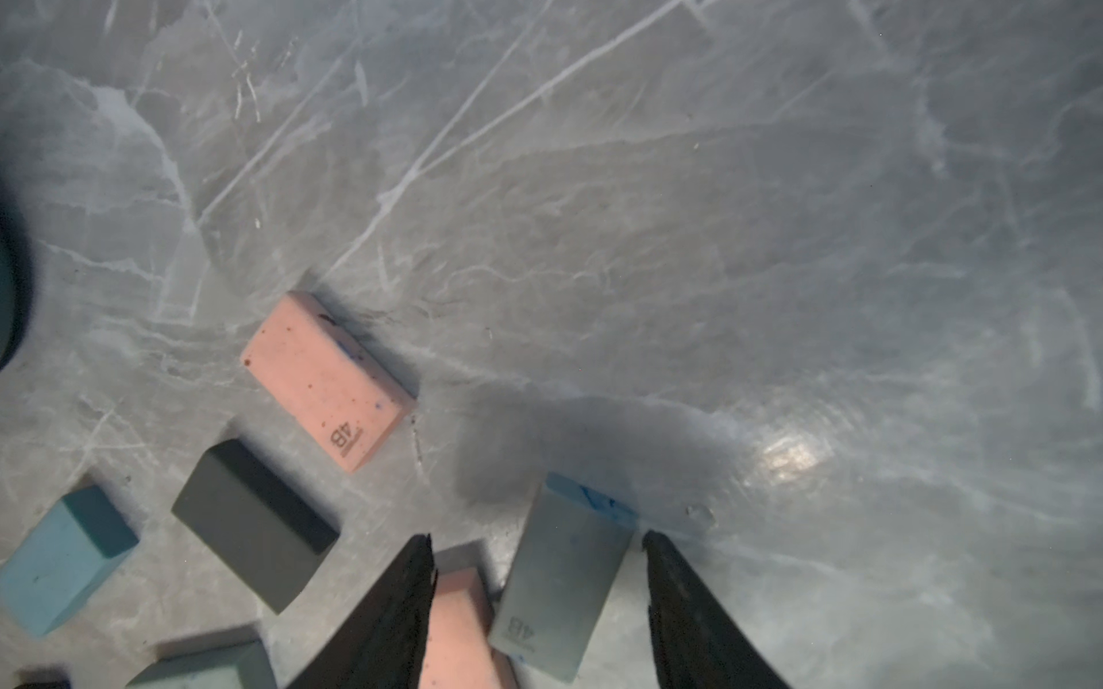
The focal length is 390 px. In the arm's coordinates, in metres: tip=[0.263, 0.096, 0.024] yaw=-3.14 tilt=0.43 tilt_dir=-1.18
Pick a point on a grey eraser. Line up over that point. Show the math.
Grey eraser: at (560, 584)
Spot straight below the gripper: (545, 543)
Offset right in the picture ≈ 0.004 m
Offset up in the picture ≈ -0.011 m
Picture right, in the arm's axes = (cos(yaw), sin(yaw)) = (cos(-3.14), sin(-3.14)) = (-1.000, -0.002)
Picture up, in the arm's axes = (-sin(yaw), cos(yaw)) = (0.002, -1.000)
Move = offset right × picture right + offset up × picture up = 0.004 × (-1.000, -0.002) + (-0.011) × (0.002, -1.000) = (-0.004, 0.011) m
New position = tip + move = (0.263, 0.096) + (-0.004, 0.011) = (0.259, 0.107) m
Length of the move = √((-0.004)² + 0.011²) = 0.012 m
Lined up already (within 0.02 m)? 0.012 < 0.02, so yes
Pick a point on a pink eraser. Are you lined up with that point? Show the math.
Pink eraser: at (460, 627)
Spot straight below the gripper: (545, 543)
Offset right in the picture ≈ -0.023 m
Offset up in the picture ≈ -0.025 m
Picture right, in the arm's axes = (cos(yaw), sin(yaw)) = (cos(-3.14), sin(-3.14)) = (-1.000, -0.002)
Picture up, in the arm's axes = (-sin(yaw), cos(yaw)) = (0.002, -1.000)
Move = offset right × picture right + offset up × picture up = -0.023 × (-1.000, -0.002) + (-0.025) × (0.002, -1.000) = (0.023, 0.025) m
New position = tip + move = (0.263, 0.096) + (0.023, 0.025) = (0.286, 0.121) m
Length of the move = √(0.023² + 0.025²) = 0.034 m
Lined up (within 0.02 m)? 0.034 ≥ 0.02, so no
